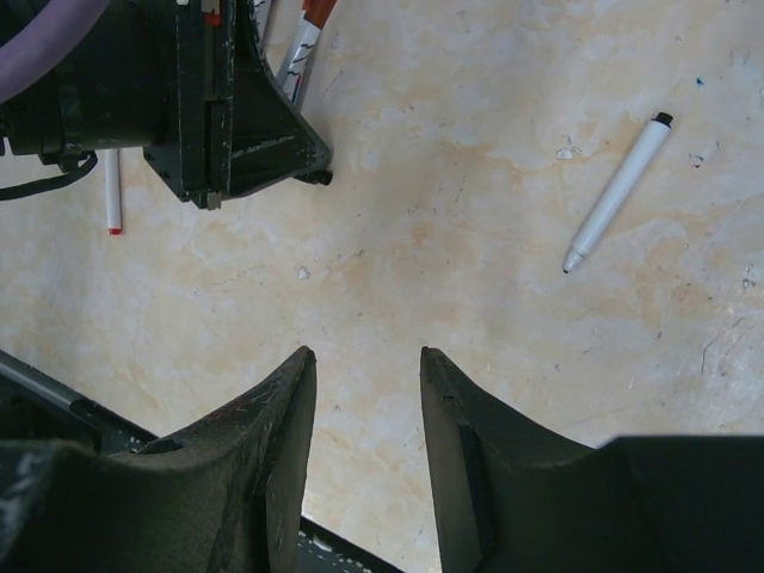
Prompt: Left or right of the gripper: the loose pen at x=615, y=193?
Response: Right, judging by the image.

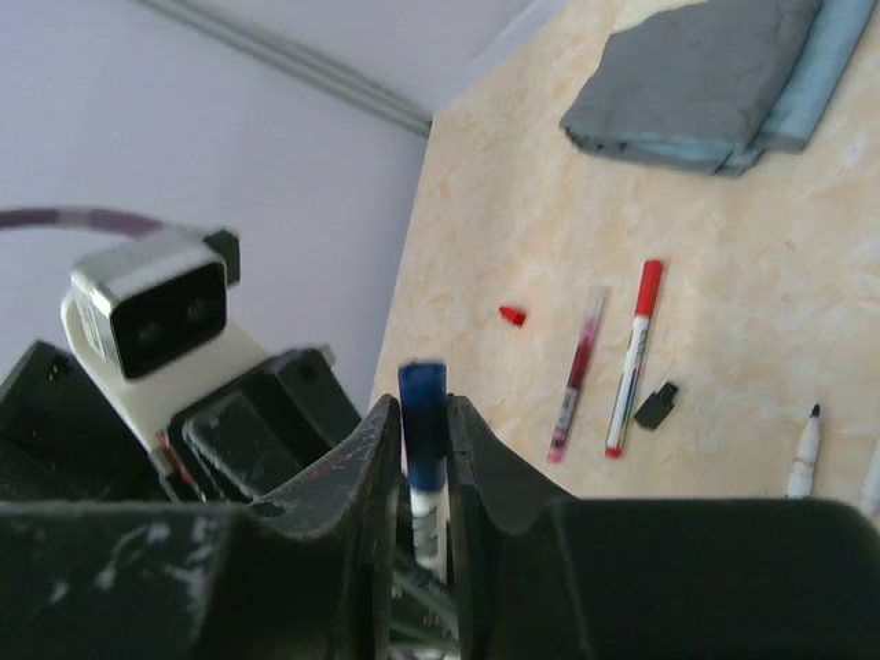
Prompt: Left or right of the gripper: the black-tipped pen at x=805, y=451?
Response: Right, judging by the image.

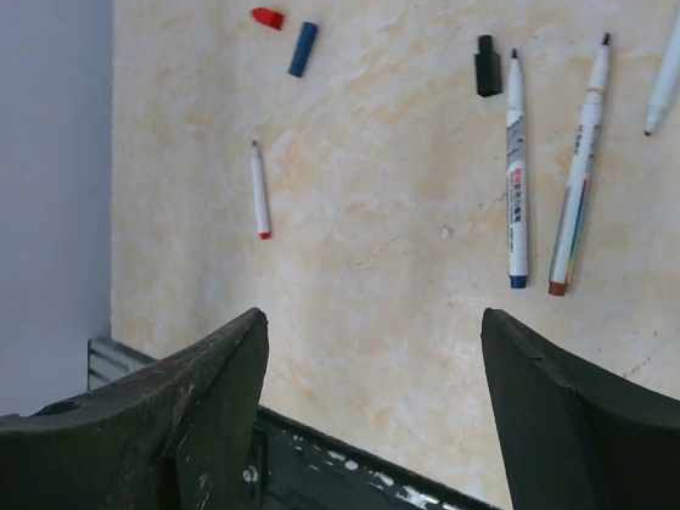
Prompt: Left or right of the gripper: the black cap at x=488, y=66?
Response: Right, judging by the image.

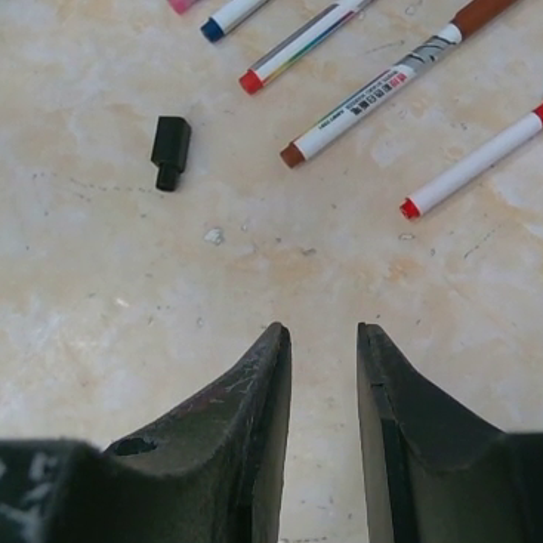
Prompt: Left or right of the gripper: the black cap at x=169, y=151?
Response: Left, judging by the image.

